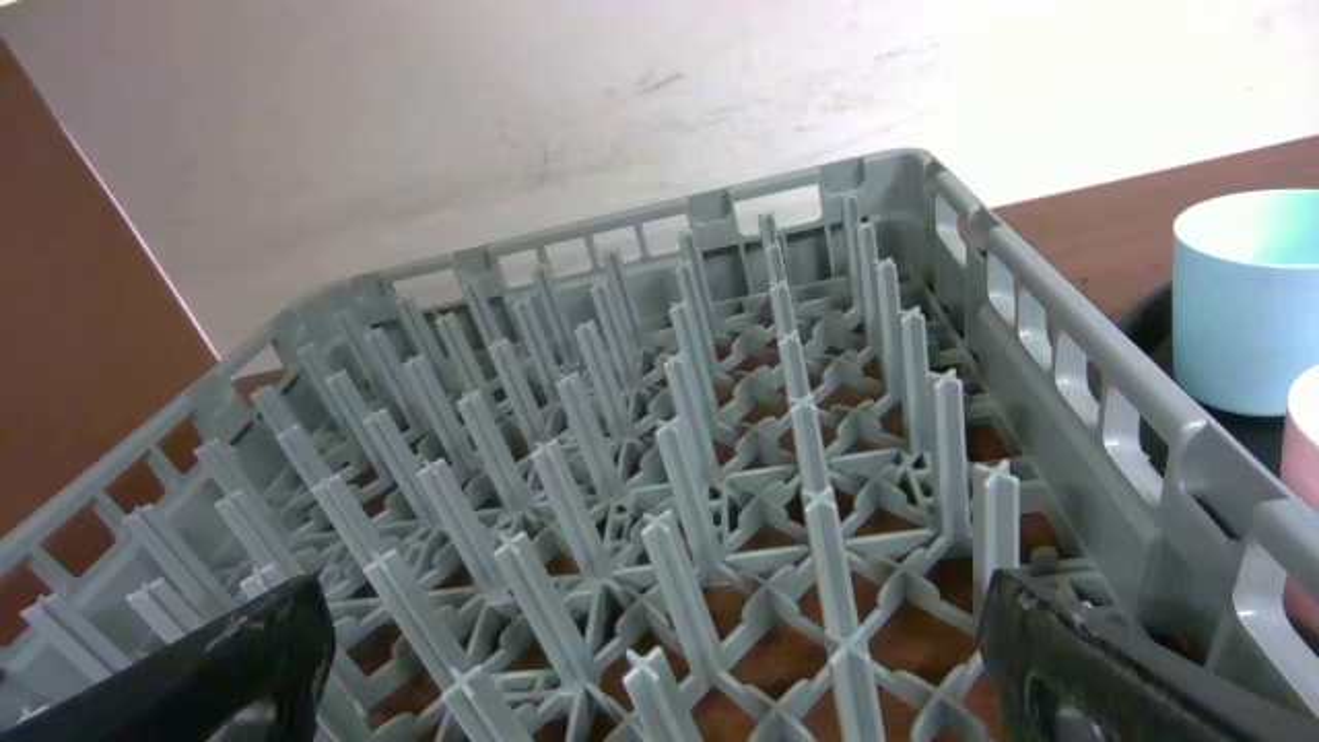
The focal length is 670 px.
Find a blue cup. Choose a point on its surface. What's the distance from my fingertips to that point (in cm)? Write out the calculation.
Where the fingertips would meet: pixel (654, 609), depth ≈ 9.5 cm
Blue cup: pixel (1247, 233), depth ≈ 31.5 cm
Ahead = object depth - fingertip depth = 31.5 - 9.5 = 22.0 cm
Right of the fingertips ≈ 28.0 cm
Down from the fingertips ≈ -10.0 cm
Straight-line distance = sqrt(ahead^2 + right^2 + down^2) = sqrt(22.0^2 + 28.0^2 + (-10.0)^2) = 37.0 cm
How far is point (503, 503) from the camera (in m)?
0.36
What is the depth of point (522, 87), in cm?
55.3
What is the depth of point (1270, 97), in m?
0.53
